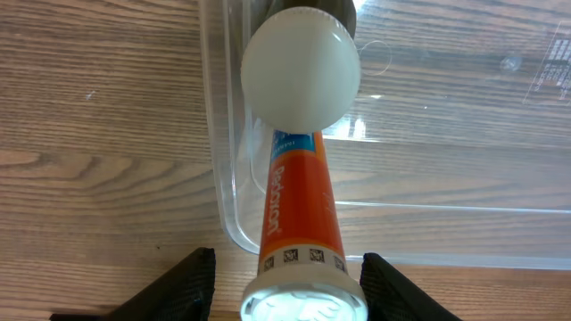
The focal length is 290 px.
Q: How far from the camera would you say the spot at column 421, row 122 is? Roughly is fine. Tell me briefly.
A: Close to 0.20m.
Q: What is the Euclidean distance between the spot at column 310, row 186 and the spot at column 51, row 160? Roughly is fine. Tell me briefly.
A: Looks like 0.22m.
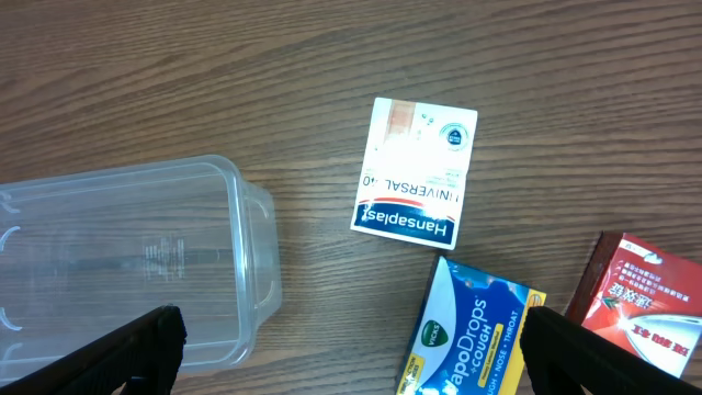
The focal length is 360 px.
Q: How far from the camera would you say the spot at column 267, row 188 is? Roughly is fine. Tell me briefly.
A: Close to 0.32m.
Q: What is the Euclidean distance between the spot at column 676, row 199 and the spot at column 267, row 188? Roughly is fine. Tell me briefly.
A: Looks like 0.34m.
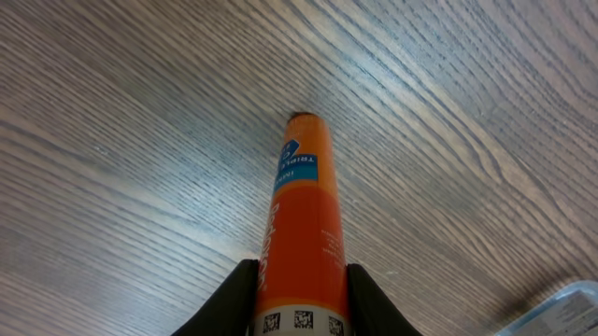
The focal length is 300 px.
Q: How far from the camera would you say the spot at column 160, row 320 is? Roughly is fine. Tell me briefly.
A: Close to 0.24m.
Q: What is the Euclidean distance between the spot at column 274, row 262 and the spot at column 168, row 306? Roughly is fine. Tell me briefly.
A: Looks like 0.20m.
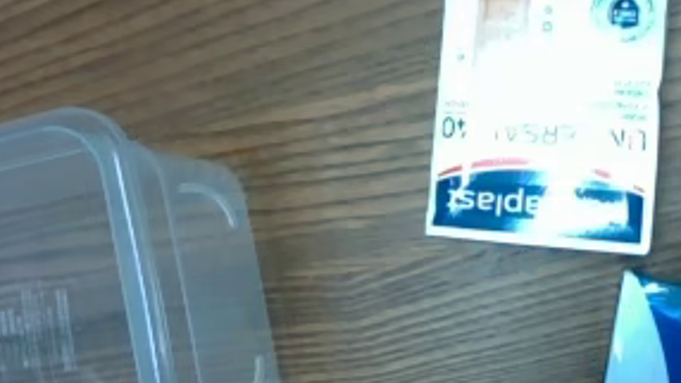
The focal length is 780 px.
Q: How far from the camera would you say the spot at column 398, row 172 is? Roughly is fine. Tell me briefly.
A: Close to 0.32m.
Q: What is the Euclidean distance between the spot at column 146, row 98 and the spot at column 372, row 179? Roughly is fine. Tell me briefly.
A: Looks like 0.11m.
